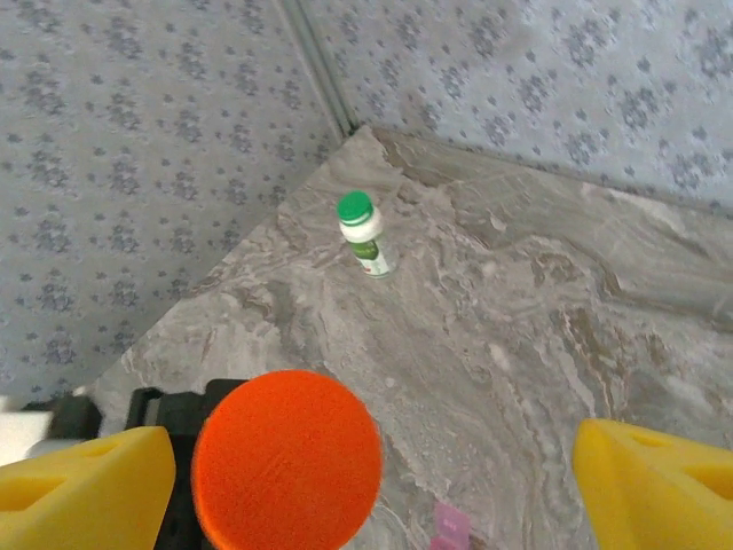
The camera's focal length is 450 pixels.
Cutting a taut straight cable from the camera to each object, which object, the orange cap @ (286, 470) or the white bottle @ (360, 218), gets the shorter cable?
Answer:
the orange cap
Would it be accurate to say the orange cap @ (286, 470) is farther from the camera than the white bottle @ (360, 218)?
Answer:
no
